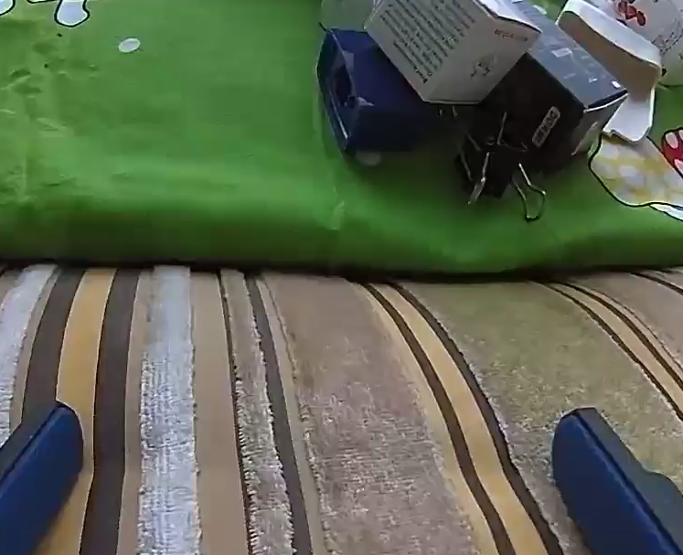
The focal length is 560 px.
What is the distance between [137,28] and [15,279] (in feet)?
0.434

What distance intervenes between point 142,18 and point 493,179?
16.9 centimetres

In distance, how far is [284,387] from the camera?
12.2cm

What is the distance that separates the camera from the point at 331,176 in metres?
0.195

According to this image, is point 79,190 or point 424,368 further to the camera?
point 79,190

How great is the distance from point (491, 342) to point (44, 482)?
0.113 meters

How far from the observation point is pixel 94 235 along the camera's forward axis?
16.6 centimetres

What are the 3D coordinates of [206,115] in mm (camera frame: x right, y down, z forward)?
(-51, -60, 201)

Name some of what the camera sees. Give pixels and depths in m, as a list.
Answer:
- striped cushion (327, 435): 0.113 m
- white plastic holder (612, 47): 0.249 m
- dark blue box (364, 106): 0.186 m
- black box (564, 96): 0.190 m
- green cartoon cloth (52, 89): 0.195 m
- white box (451, 24): 0.171 m

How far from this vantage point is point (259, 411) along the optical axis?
115mm

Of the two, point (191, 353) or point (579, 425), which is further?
point (191, 353)

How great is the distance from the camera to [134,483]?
0.098m

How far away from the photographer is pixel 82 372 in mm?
115

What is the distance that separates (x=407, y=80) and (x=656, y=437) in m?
0.141

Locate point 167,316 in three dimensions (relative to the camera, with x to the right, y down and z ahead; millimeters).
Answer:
(-43, 10, 135)

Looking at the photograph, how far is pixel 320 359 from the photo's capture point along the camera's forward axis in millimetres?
131

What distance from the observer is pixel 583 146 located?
0.703 feet
